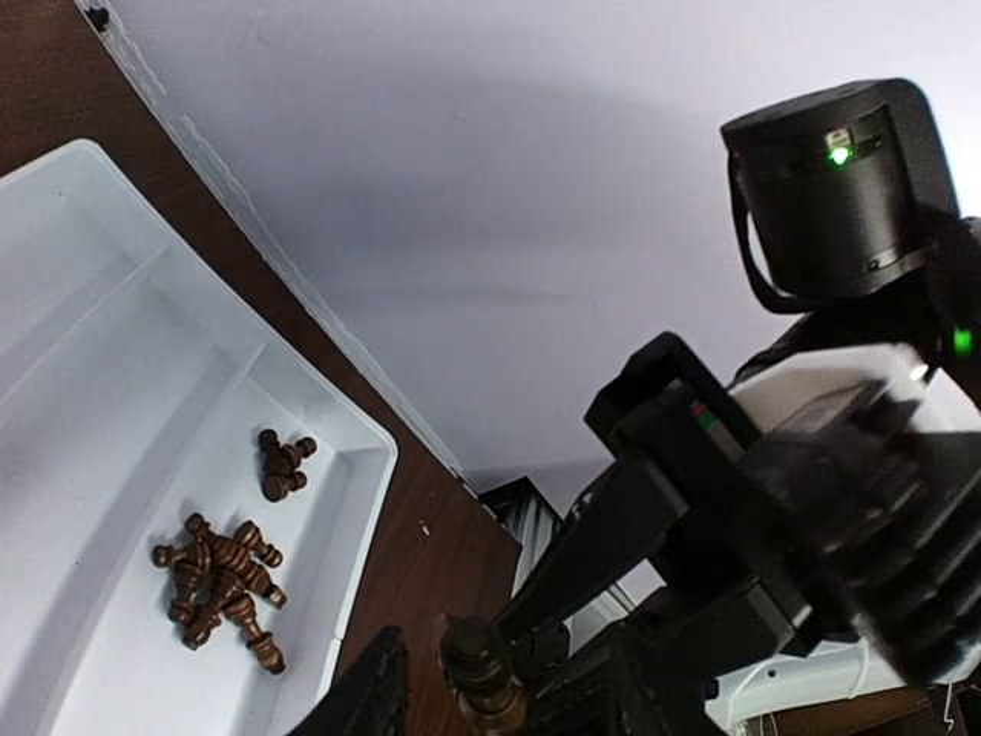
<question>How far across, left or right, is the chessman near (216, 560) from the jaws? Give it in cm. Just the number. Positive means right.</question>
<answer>-14</answer>
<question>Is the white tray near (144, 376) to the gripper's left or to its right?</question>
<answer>left</answer>
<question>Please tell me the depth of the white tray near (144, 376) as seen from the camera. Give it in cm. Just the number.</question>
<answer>22</answer>
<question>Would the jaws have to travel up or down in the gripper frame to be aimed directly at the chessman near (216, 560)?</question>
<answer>down</answer>
